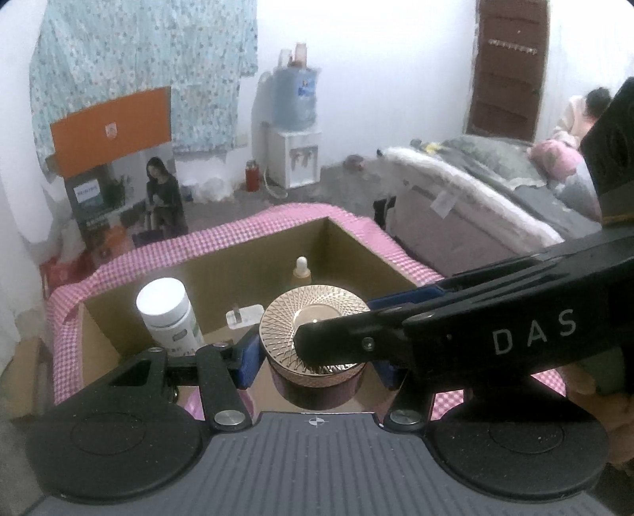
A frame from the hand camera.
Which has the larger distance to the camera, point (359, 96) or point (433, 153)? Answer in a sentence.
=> Point (359, 96) is further.
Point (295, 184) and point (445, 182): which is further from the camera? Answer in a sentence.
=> I think point (295, 184).
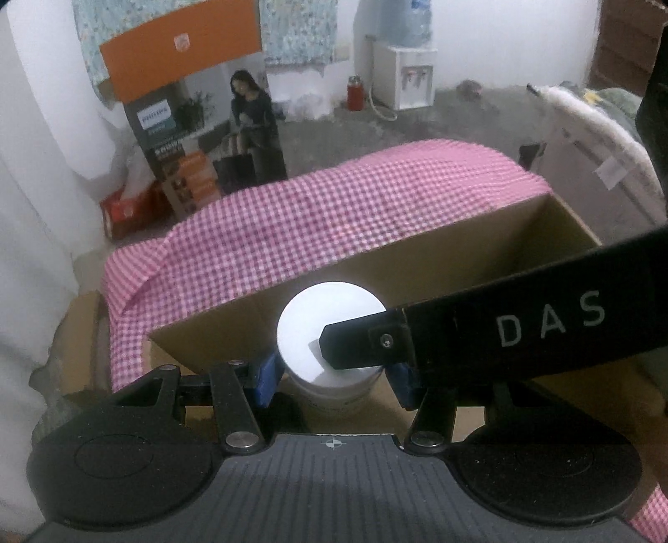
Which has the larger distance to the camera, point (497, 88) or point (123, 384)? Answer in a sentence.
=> Point (497, 88) is further.
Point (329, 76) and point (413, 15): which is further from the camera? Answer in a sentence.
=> I think point (329, 76).
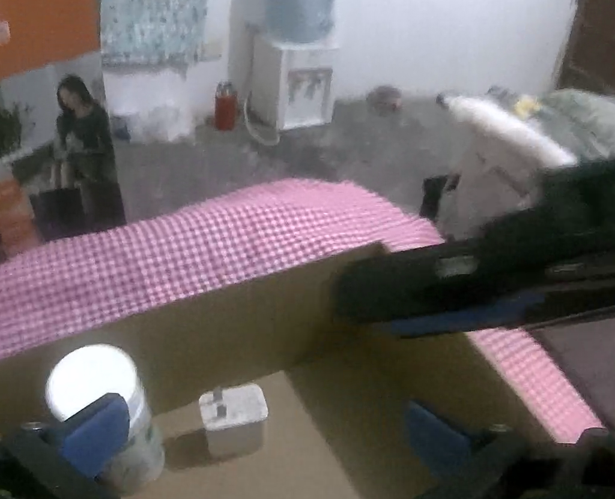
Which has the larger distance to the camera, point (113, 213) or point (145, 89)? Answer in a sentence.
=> Point (145, 89) is further.
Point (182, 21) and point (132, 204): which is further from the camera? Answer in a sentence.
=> I think point (182, 21).
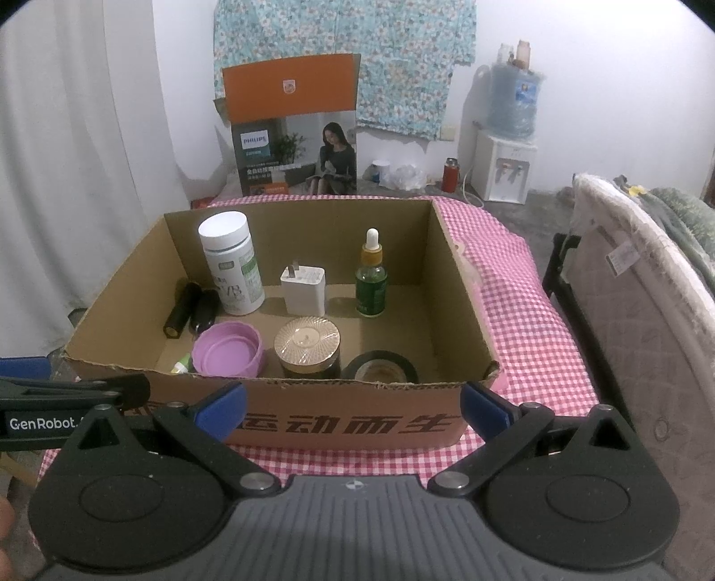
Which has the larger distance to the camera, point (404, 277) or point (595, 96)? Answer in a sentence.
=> Point (595, 96) is further.
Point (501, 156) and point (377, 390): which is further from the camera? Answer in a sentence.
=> I think point (501, 156).
